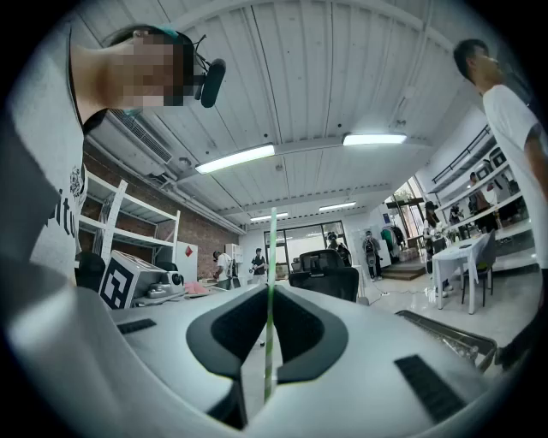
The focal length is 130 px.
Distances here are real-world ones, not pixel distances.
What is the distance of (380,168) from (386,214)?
8.265 ft

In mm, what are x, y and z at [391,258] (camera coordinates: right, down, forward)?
(3699, 1298, 3195)

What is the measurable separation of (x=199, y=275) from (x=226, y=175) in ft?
7.740

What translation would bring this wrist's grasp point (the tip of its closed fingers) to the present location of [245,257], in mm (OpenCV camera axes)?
(-1059, 1356, 4288)

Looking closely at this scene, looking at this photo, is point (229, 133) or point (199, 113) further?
point (229, 133)

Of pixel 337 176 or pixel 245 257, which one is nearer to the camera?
pixel 337 176

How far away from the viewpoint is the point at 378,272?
3.009 meters

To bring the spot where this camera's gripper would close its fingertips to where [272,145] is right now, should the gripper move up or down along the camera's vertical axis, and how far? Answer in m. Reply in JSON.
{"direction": "up", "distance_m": 0.908}

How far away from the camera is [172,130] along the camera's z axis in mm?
1244

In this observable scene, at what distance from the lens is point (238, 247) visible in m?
4.350

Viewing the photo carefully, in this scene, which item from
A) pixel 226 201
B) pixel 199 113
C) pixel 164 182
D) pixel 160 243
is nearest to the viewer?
pixel 199 113

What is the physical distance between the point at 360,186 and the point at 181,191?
4134 millimetres

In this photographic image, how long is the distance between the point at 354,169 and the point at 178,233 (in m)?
3.958

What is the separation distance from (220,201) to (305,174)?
86.16 inches

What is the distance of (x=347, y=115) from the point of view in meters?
1.340

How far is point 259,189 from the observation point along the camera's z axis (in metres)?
2.885

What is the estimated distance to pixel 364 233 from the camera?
3844 millimetres

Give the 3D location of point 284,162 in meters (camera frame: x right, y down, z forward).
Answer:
(0.161, -0.983, 2.156)

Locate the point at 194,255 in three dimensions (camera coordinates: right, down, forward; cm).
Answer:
(-136.3, 63.1, 193.6)

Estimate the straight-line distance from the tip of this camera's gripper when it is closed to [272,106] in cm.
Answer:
177.3

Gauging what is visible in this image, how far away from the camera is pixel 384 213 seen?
156.71 inches

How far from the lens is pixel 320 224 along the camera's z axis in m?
4.477

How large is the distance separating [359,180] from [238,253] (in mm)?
4224

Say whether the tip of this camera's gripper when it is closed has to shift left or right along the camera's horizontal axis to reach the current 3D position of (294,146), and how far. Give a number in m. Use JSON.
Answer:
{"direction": "right", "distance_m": 0.287}

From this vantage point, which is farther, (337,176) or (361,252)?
(361,252)

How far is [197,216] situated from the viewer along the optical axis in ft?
9.769

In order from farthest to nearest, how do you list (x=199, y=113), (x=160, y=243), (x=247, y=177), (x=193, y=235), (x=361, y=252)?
1. (x=361, y=252)
2. (x=193, y=235)
3. (x=247, y=177)
4. (x=160, y=243)
5. (x=199, y=113)
